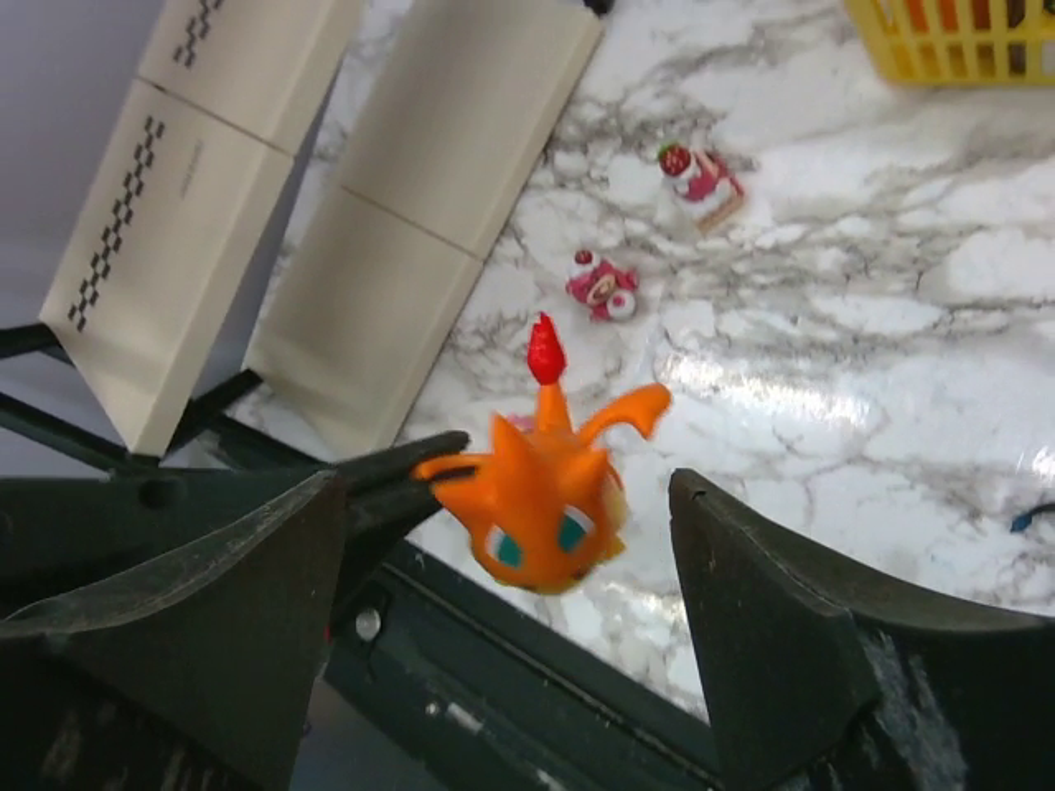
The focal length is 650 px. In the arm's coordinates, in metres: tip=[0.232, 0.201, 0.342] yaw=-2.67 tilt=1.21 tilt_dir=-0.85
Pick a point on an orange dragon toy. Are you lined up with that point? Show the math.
Orange dragon toy: at (539, 510)
Going straight down, the gripper lands at: (505, 484)
Gap right in the image ≈ 0.011 m
Gap up in the image ≈ -0.007 m
Image right, in the arm's axes = (cos(yaw), sin(yaw)) = (cos(-2.67), sin(-2.67)) = (-0.891, -0.454)
Image up, in the arm's axes = (-sin(yaw), cos(yaw)) = (0.454, -0.891)
Move = gap right · image right + gap up · image up = 0.011 · (-0.891, -0.454) + (-0.007) · (0.454, -0.891) = (-0.013, 0.001) m
New position = tip + move = (0.232, 0.201) + (-0.013, 0.001) = (0.219, 0.202) m
Length of the move = √((-0.013)² + 0.001²) = 0.013 m
Lined up (within 0.02 m)? 0.013 < 0.02, so yes
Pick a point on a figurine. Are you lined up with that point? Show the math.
Figurine: at (605, 287)
Going straight down, the gripper lands at: (505, 484)
Gap right in the image ≈ -0.109 m (as if seen from straight overhead; perspective puts the point's pixel right of the landing spot)
Gap up in the image ≈ 0.183 m
Image right, in the arm's axes = (cos(yaw), sin(yaw)) = (cos(-2.67), sin(-2.67)) = (-0.891, -0.454)
Image up, in the arm's axes = (-sin(yaw), cos(yaw)) = (0.454, -0.891)
Move = gap right · image right + gap up · image up = -0.109 · (-0.891, -0.454) + 0.183 · (0.454, -0.891) = (0.180, -0.114) m
New position = tip + move = (0.232, 0.201) + (0.180, -0.114) = (0.412, 0.087) m
Length of the move = √(0.180² + (-0.114)²) = 0.213 m
Lined up (within 0.02 m)? 0.213 ≥ 0.02, so no
